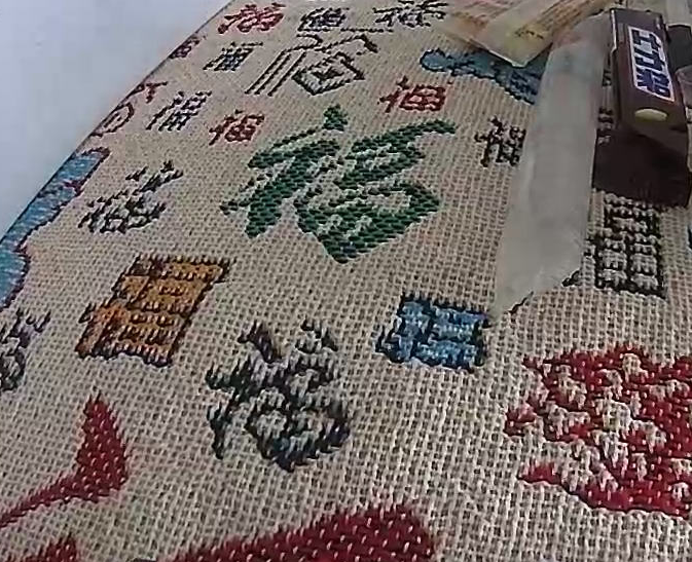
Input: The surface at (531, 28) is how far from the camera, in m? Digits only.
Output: 0.221
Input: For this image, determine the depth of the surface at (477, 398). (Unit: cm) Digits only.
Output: 13.0
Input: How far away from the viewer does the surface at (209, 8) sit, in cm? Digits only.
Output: 28.8
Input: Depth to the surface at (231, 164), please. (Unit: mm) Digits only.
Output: 200
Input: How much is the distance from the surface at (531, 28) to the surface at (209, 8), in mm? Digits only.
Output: 156
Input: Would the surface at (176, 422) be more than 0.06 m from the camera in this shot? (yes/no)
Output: Yes.
